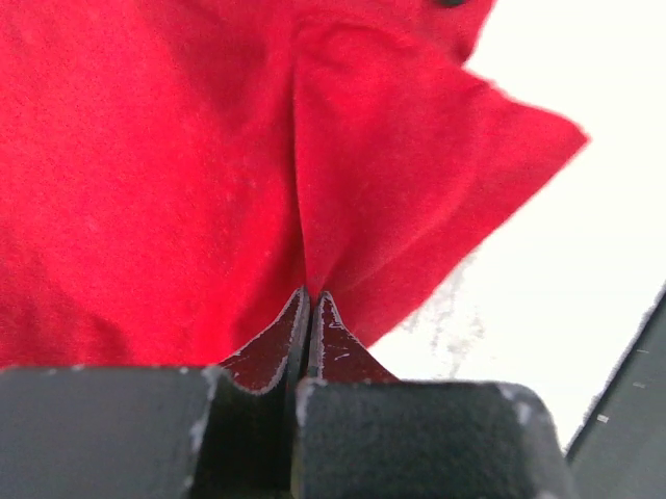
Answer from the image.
### What's the depth of point (276,82) in this frame?
a. 0.30 m
b. 0.50 m
c. 0.18 m
d. 0.11 m
c

### What's the depth of point (176,230) in this frame?
a. 0.86 m
b. 0.19 m
c. 0.40 m
d. 1.84 m
b

### What's the depth of point (132,427) in this frame?
a. 0.10 m
b. 0.02 m
c. 0.03 m
d. 0.06 m
c

### What's the depth of point (510,129) in this frame?
a. 0.13 m
b. 0.09 m
c. 0.19 m
d. 0.06 m
c

### What's the depth of point (360,295) in this frame?
a. 0.11 m
b. 0.06 m
c. 0.18 m
d. 0.04 m
c

### What's the depth of point (554,75) in this frame?
a. 0.12 m
b. 0.21 m
b

